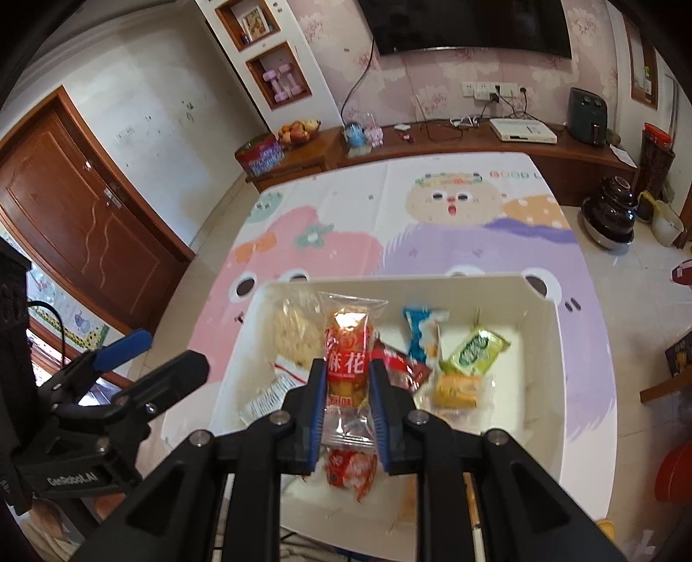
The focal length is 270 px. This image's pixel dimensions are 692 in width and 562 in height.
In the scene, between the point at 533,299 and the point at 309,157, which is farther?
the point at 309,157

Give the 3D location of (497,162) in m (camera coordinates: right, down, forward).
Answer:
(0.304, -0.274, 0.424)

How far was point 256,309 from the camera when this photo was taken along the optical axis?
0.985ft

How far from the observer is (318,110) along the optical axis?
1.238m

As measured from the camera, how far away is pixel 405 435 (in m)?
0.070

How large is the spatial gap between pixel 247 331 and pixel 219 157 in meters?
2.632

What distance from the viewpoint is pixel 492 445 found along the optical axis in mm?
57

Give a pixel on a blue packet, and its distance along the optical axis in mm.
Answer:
(422, 331), 259 mm

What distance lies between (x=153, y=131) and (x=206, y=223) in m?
1.041

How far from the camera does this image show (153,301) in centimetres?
177.6

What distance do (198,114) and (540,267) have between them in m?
2.835

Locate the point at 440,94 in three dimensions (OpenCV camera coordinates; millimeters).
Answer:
(520, -1132, 1081)

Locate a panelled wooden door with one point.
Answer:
(82,225)

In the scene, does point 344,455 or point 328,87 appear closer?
point 344,455

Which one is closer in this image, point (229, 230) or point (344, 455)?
point (344, 455)

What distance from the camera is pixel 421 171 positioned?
0.474 metres

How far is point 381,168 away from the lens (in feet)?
1.728

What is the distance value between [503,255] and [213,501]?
15.01 inches

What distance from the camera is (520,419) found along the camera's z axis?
0.200 metres

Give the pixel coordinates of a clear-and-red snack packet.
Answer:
(348,342)
